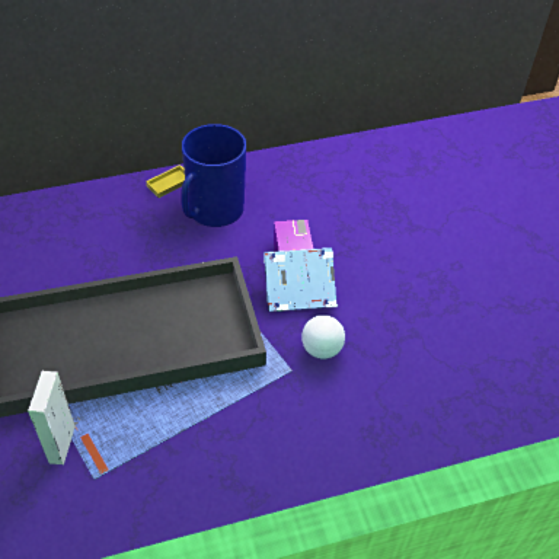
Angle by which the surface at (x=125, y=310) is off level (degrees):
0
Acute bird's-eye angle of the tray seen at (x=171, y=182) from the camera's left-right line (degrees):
39
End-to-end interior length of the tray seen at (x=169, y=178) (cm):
6.2
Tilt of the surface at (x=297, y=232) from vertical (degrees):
90
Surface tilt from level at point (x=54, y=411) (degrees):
90
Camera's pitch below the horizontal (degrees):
49
